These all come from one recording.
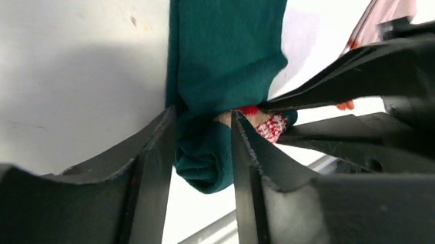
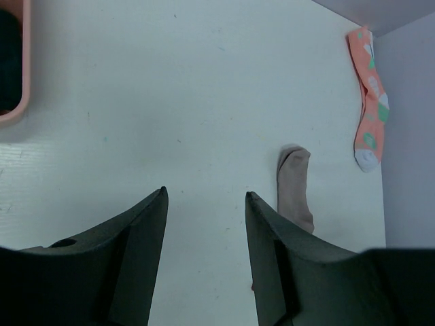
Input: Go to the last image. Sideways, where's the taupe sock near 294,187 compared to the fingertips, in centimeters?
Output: right: 15.3
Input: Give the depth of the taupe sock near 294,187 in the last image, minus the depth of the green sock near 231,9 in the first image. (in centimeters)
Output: 35.2
